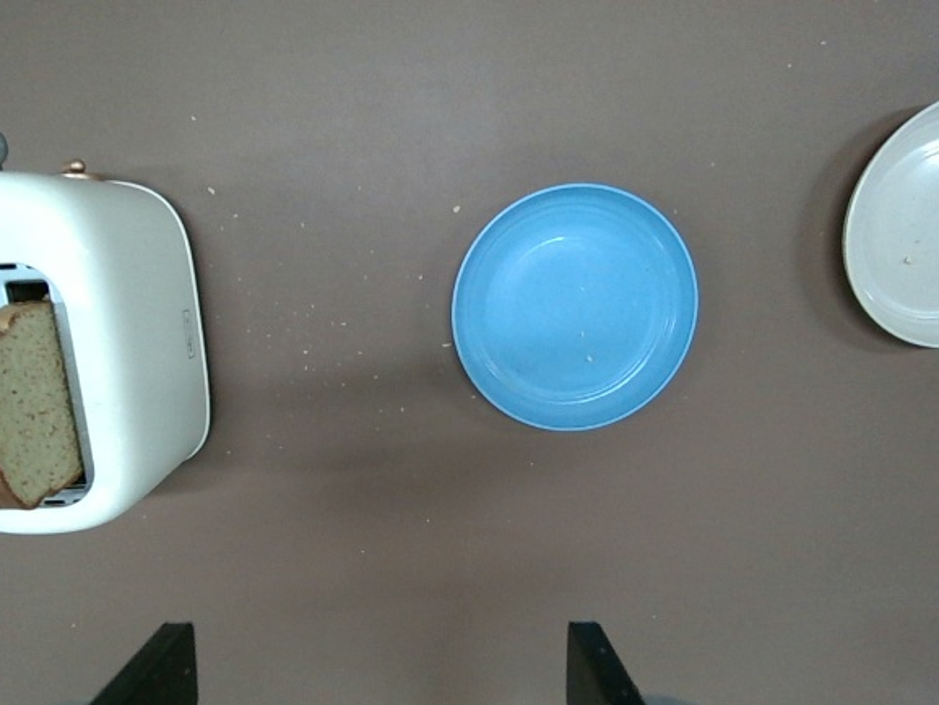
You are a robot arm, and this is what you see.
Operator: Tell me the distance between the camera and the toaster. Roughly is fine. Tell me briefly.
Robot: Around 361 millimeters.
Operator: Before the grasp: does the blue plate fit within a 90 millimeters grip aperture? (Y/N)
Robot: N
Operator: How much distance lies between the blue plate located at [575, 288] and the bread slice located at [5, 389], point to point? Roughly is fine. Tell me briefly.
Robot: approx 403 millimeters
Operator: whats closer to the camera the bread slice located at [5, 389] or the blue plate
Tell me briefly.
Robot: Should be the bread slice.
